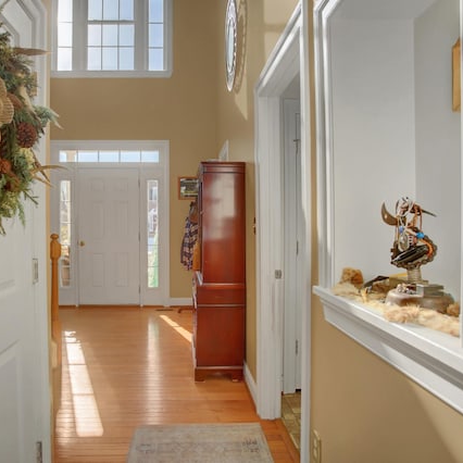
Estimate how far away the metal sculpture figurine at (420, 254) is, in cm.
110.8
